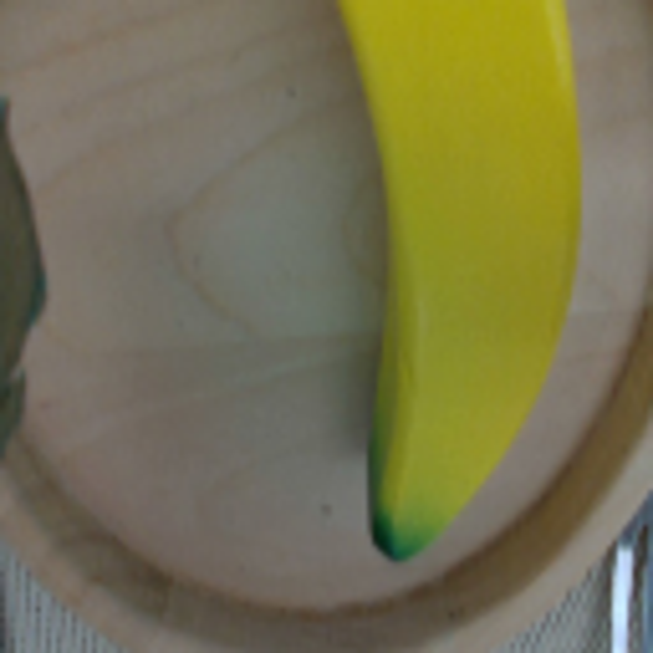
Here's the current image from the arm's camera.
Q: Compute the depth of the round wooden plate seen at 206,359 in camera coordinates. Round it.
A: Roughly 4 in.
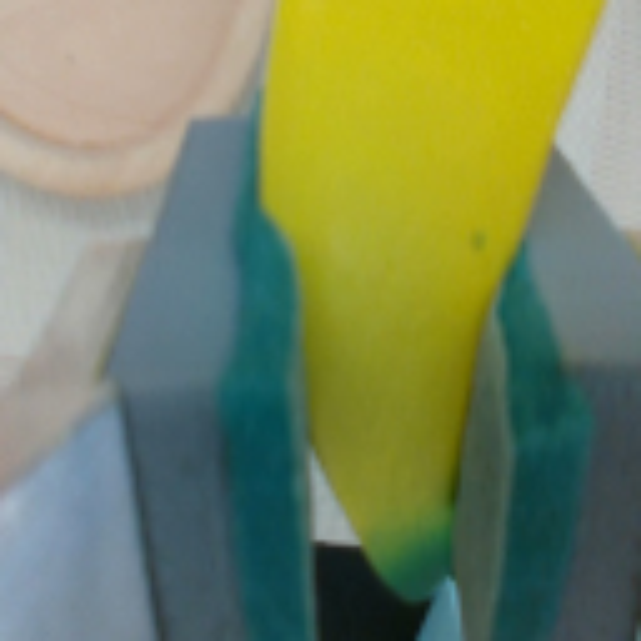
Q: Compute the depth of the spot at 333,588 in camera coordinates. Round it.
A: Roughly 10 in.
